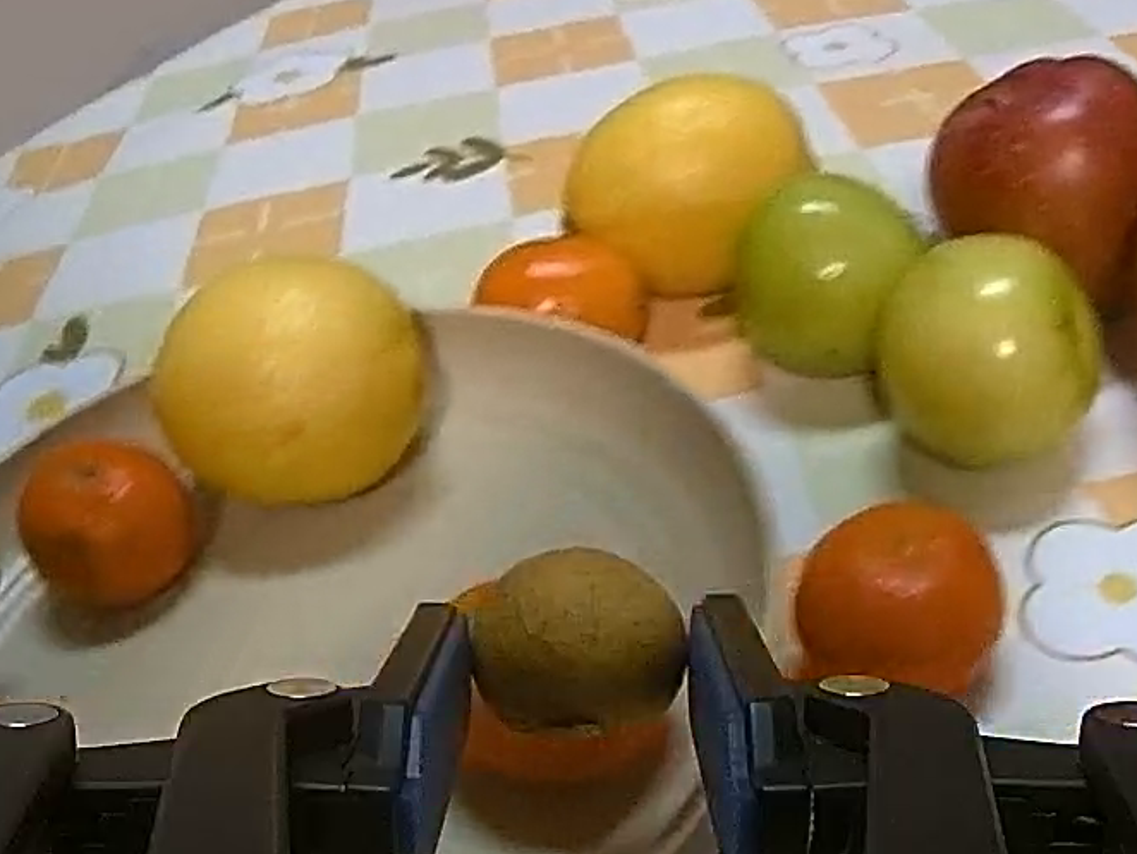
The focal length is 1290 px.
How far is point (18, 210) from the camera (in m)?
0.489
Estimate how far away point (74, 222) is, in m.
0.464
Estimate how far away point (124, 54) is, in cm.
129.3
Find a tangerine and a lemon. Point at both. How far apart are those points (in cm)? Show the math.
Tangerine: at (107, 521), depth ≈ 25.5 cm
Lemon: at (680, 164), depth ≈ 30.8 cm
Gap across the image ≈ 14.7 cm
Depth gap = 30.8 − 25.5 = 5.3 cm
Straight-line distance = √(gap across the image² + depth gap²) = √(14.7² + 5.3²) = 15.6 cm
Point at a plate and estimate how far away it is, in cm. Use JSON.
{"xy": [555, 435], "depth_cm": 28.2}
